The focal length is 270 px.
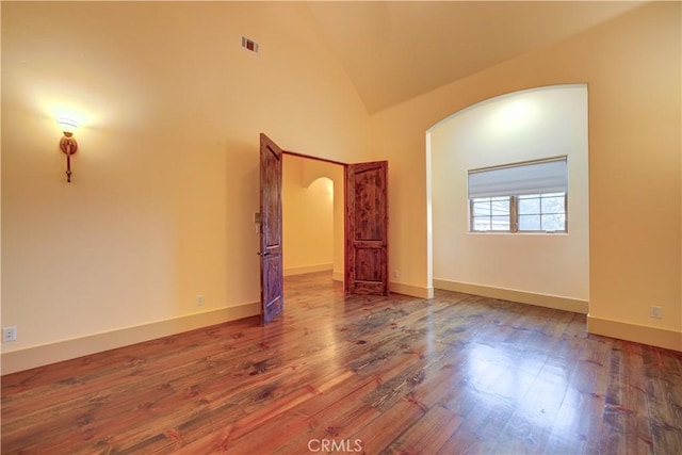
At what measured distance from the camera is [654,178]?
8.54 ft

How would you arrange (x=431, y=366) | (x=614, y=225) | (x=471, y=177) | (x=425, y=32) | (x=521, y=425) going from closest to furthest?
1. (x=521, y=425)
2. (x=431, y=366)
3. (x=614, y=225)
4. (x=425, y=32)
5. (x=471, y=177)

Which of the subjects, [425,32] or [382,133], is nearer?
[425,32]

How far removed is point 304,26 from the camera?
423cm

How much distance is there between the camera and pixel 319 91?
4465 millimetres

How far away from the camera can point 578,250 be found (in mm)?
3756

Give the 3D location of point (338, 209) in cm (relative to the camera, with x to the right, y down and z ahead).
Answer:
(-6, -42, 611)

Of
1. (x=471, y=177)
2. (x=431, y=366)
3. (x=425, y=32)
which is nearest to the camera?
(x=431, y=366)

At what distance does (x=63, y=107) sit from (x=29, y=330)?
6.57ft

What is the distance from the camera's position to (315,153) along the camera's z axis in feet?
14.6

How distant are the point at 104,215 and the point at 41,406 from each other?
1.60 meters

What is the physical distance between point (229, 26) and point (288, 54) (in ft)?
2.90

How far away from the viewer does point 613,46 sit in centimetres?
278

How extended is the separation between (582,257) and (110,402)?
17.6ft

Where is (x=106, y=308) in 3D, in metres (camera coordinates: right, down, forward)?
(-2.33, 0.80, 2.63)

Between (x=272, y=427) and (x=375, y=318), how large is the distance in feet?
6.90

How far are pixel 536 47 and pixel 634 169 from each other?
1.78 m

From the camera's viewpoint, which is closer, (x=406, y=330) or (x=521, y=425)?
(x=521, y=425)

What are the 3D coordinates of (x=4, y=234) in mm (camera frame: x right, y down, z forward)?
(-2781, 62, 2199)

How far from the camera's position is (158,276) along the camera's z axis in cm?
293

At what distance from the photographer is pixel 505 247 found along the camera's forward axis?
4434 millimetres

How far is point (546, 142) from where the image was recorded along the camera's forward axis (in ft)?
13.1

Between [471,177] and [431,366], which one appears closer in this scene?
[431,366]
